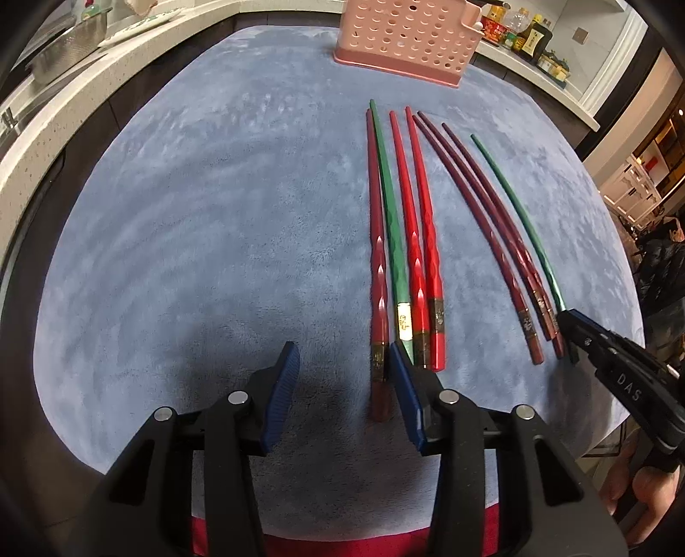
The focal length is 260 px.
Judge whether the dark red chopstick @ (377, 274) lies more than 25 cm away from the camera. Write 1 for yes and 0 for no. 0
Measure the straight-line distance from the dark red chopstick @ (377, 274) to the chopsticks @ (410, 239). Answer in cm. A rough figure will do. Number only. 3
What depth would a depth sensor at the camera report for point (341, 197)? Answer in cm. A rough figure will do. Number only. 16
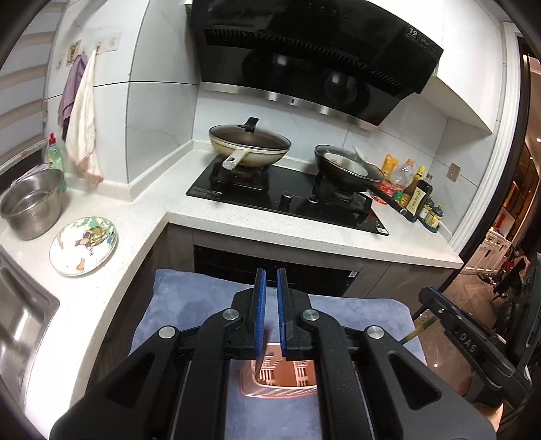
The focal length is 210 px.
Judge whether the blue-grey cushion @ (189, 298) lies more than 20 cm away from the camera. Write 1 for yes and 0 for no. 1
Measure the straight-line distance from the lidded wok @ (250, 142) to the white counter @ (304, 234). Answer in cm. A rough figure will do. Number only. 36
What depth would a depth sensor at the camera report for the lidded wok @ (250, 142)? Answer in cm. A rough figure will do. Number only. 69
